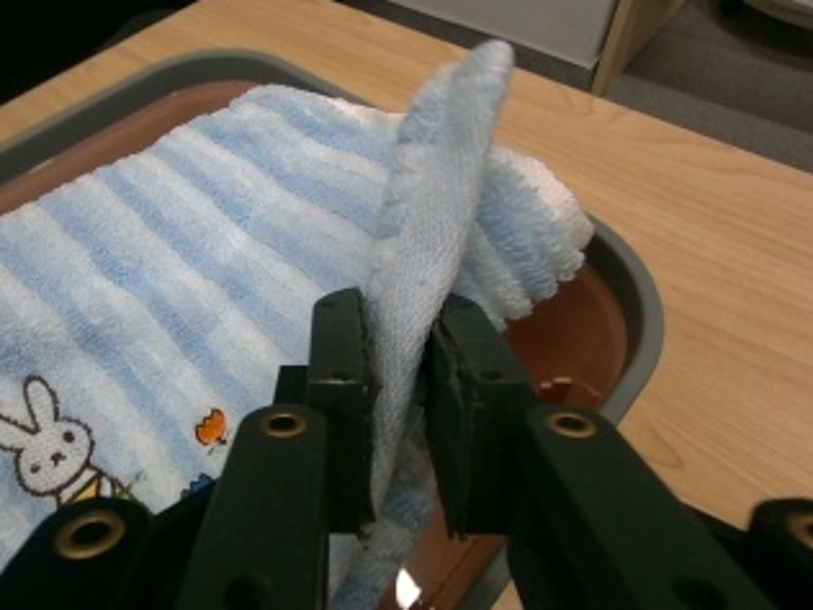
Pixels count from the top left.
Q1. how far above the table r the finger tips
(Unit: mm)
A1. I'd estimate 104 millimeters.

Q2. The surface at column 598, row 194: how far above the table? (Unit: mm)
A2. Its height is 0 millimeters.

